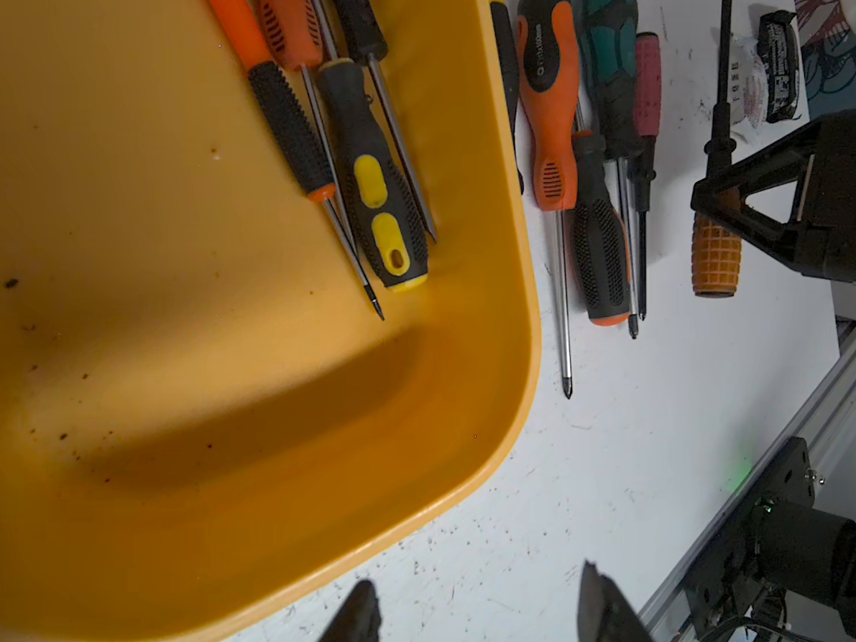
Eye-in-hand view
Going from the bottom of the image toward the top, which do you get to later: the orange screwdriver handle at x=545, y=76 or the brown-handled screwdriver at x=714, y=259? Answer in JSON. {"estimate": "the orange screwdriver handle"}
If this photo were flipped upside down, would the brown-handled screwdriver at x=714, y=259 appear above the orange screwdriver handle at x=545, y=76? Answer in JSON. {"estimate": "yes"}
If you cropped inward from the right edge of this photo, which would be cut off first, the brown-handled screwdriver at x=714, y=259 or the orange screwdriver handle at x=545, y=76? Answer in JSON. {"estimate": "the brown-handled screwdriver"}
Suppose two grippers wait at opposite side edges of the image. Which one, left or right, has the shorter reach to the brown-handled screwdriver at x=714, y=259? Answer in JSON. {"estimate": "right"}
